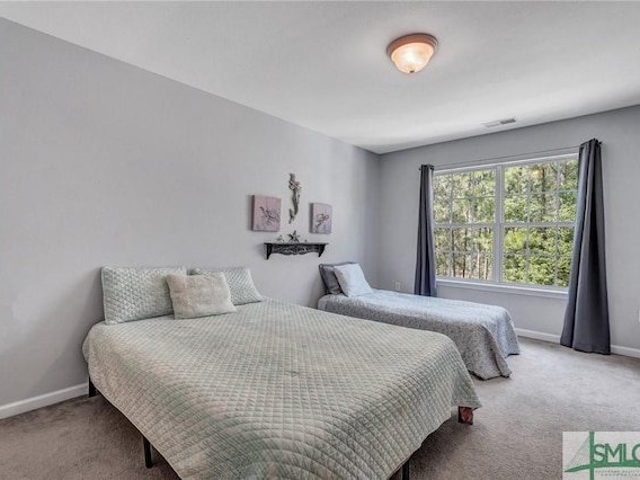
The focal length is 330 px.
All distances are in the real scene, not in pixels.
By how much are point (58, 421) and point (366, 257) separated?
3663mm

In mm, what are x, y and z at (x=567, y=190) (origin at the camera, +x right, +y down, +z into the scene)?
(2688, -533, 3606)

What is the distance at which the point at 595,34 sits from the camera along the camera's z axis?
80.6 inches

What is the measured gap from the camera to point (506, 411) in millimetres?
2151

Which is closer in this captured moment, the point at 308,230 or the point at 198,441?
the point at 198,441

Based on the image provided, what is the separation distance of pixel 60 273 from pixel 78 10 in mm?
1596

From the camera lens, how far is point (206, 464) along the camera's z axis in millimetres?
1067

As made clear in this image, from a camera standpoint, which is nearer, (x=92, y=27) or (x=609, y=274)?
(x=92, y=27)

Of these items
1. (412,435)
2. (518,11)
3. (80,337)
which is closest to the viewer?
(412,435)

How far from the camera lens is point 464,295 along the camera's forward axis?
4204mm

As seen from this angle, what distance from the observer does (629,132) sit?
10.4 ft

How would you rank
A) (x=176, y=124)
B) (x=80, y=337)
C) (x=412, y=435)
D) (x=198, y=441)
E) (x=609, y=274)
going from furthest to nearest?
(x=609, y=274) → (x=176, y=124) → (x=80, y=337) → (x=412, y=435) → (x=198, y=441)

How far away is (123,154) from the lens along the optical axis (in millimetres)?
2431

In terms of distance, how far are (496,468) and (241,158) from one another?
2933mm

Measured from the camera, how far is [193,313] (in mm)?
2336

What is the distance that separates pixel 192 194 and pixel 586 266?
149 inches

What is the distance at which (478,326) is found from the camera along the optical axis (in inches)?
107

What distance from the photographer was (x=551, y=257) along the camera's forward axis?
146 inches

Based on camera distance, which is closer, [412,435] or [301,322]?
[412,435]

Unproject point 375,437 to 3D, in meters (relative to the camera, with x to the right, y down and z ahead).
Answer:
(0.20, 0.71, 1.19)

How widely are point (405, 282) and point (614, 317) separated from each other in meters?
2.21

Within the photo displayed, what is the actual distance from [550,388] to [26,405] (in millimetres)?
3596

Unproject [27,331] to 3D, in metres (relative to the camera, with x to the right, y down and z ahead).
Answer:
(-1.84, 0.58, 2.07)
